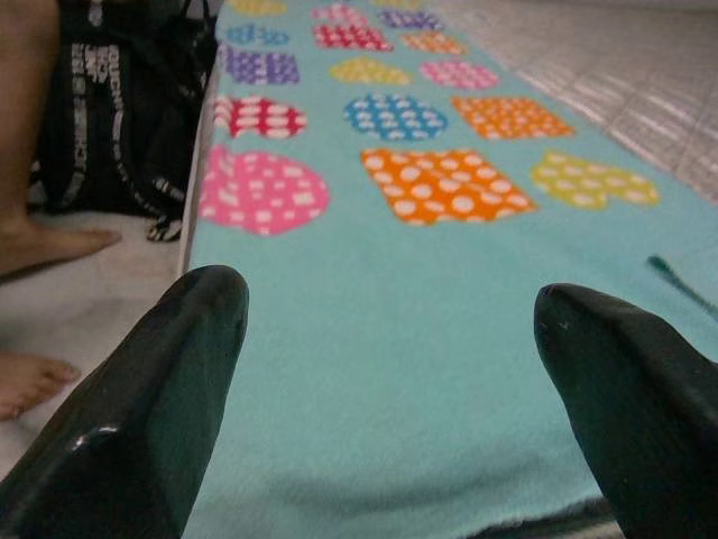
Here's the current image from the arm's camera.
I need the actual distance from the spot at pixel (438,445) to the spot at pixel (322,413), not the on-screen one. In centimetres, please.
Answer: 6.2 centimetres
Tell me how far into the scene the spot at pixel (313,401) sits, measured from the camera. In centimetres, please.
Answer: 24.2 centimetres
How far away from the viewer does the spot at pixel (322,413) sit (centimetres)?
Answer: 23.7 centimetres
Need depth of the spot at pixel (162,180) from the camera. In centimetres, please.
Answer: 98.1 centimetres
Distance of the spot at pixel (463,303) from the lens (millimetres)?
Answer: 312 millimetres
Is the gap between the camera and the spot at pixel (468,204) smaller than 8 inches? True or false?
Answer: False
